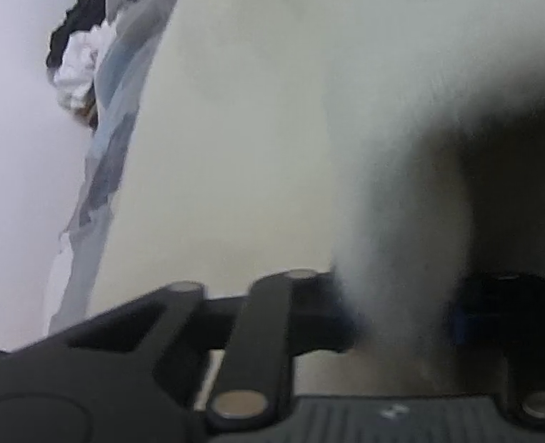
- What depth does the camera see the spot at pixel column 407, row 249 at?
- 3.7 in
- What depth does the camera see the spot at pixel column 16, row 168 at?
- 51.4 in
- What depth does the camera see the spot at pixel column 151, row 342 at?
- 3.1 in
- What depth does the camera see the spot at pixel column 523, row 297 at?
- 3.3 in
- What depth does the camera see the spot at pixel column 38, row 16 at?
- 58.0 in
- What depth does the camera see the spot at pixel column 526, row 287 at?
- 3.5 in
